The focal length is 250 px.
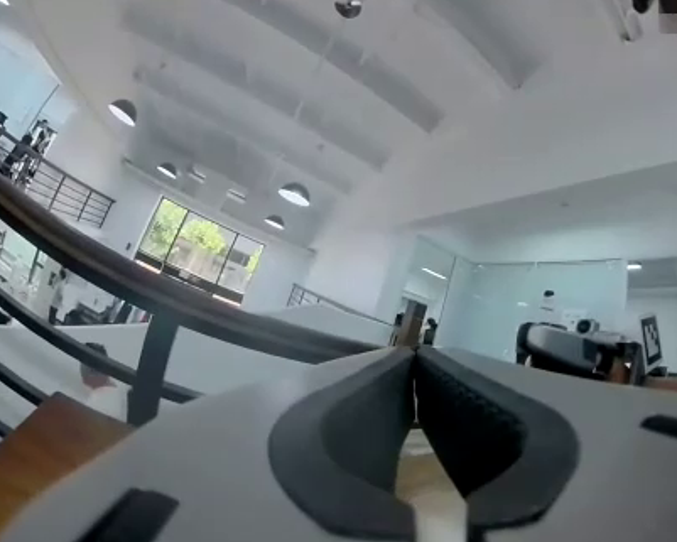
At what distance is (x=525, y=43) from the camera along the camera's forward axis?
1.330m

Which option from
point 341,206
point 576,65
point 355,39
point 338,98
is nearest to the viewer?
point 576,65

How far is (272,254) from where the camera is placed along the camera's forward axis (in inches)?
267.40

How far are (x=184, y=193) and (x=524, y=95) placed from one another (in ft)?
23.258

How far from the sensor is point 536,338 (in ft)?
0.576

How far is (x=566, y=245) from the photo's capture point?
2.509 m

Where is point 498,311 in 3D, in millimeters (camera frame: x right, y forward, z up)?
(2426, 3453, -717)

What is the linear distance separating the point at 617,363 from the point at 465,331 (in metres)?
4.367

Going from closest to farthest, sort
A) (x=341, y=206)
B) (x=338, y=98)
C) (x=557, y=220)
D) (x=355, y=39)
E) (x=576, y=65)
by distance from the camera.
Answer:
(x=576, y=65) → (x=355, y=39) → (x=557, y=220) → (x=338, y=98) → (x=341, y=206)

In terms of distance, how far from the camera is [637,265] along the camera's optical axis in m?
1.702

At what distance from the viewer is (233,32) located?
271.0 centimetres

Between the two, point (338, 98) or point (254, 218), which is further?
point (254, 218)

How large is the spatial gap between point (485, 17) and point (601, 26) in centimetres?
106.9

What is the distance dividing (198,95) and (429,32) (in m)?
4.422

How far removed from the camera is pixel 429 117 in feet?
9.782

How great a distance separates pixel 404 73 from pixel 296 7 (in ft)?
5.058

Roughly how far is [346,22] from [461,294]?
14.582 ft

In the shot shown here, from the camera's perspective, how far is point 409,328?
240.5 centimetres

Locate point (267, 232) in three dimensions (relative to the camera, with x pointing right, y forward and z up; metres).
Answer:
(-1.833, 6.692, 0.957)

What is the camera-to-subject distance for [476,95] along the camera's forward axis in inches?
88.36

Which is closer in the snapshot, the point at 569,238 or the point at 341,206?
the point at 569,238

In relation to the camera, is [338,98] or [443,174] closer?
[443,174]

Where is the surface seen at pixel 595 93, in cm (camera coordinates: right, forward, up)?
(178.4, 93.9, 126.9)
